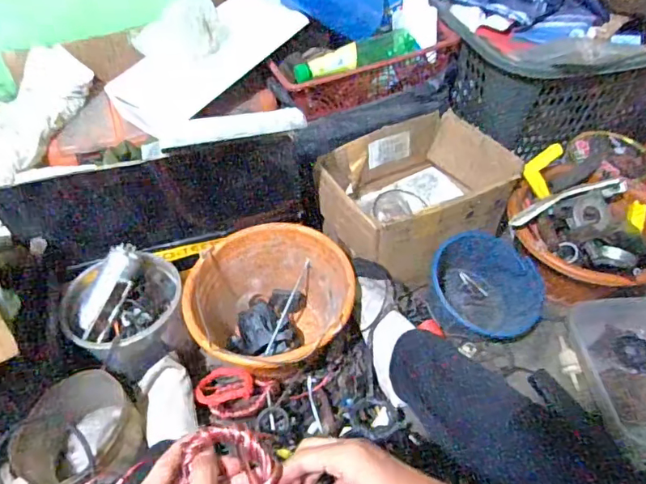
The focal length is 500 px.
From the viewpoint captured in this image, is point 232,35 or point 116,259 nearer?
point 116,259

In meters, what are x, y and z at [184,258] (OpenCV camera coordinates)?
(-0.234, 0.028, 0.847)

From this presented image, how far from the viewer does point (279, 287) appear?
36.03 inches

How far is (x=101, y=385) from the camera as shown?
31.50 inches

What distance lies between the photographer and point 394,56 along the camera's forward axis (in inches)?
36.70

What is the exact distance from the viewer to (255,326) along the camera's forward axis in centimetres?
83.5

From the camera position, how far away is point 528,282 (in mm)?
895

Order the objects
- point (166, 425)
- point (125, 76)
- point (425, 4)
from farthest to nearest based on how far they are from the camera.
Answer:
1. point (425, 4)
2. point (125, 76)
3. point (166, 425)

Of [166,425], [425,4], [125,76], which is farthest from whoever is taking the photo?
[425,4]

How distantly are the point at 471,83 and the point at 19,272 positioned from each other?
0.83 meters

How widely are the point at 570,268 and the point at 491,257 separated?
164mm

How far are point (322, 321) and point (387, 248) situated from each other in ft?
0.64

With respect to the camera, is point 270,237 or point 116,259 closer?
point 116,259

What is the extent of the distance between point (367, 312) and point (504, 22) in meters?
0.62

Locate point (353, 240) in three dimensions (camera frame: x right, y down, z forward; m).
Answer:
(0.052, -0.002, 0.857)

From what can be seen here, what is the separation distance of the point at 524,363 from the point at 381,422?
27.1cm

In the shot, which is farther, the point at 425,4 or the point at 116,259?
the point at 425,4

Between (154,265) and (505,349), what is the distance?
0.60 meters

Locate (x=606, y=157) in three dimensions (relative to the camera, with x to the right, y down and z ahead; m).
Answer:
(0.538, -0.160, 0.947)

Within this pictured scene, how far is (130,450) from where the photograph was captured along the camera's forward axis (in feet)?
2.30

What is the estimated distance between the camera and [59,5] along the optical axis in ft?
2.89

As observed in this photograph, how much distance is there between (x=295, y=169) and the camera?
0.85m

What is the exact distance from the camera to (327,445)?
1.310ft
